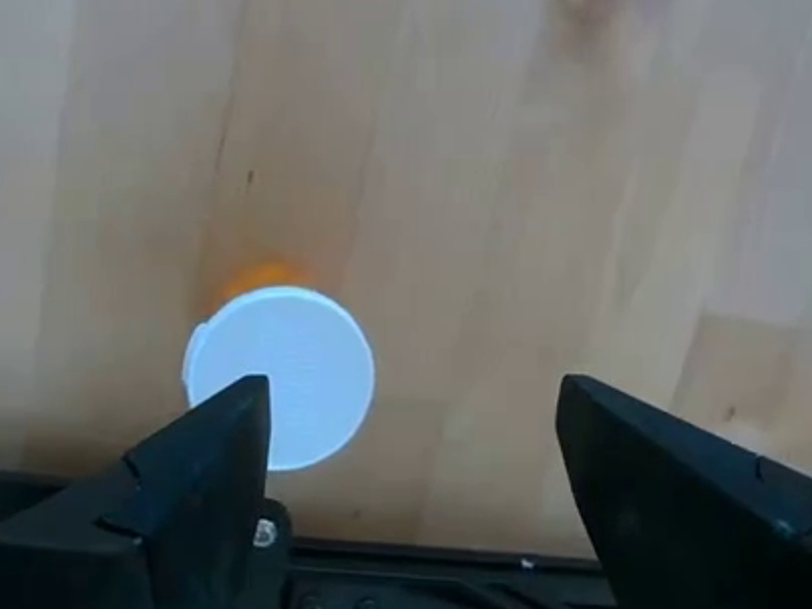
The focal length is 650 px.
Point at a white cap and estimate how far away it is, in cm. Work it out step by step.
Pixel: (286, 334)
Endpoints: (216, 314), (356, 429)
Size in the image = √((356 − 216)² + (429 − 314)²) = 181 px
Real size ≈ 4.4 cm
Distance = focal length × real size / size in the image = 650 × 4.4 / 181 = 15.8 cm
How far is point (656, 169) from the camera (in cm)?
23.5
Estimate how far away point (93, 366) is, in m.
0.21
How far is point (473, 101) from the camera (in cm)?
21.7
